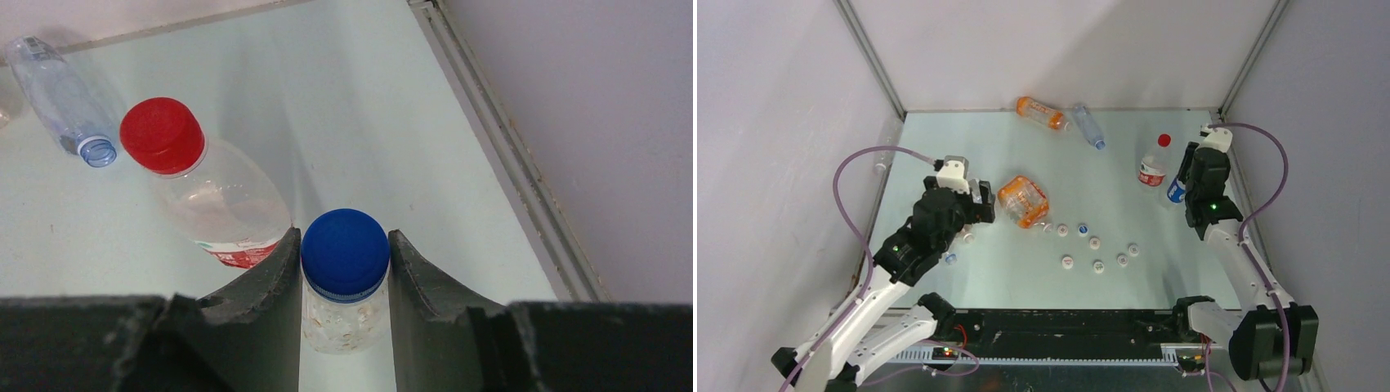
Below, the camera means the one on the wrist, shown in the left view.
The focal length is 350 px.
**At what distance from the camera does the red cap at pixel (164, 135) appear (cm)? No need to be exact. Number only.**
15

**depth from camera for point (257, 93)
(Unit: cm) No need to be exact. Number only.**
43

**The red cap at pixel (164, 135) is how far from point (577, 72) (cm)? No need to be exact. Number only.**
37

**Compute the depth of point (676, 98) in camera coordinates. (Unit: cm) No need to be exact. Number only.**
27

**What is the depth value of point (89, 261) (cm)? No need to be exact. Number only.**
35

